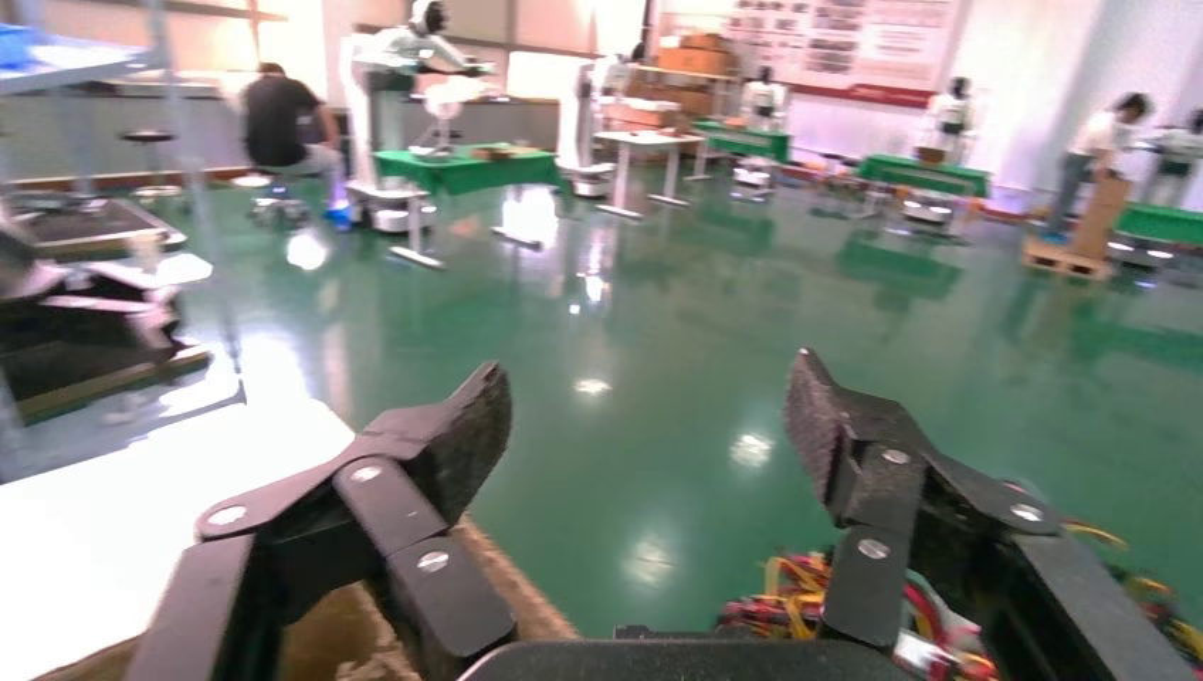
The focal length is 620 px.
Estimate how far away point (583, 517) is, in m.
2.066
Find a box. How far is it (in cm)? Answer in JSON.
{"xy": [691, 60], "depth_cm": 849.3}
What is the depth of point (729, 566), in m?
1.908
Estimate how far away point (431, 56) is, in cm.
412.2
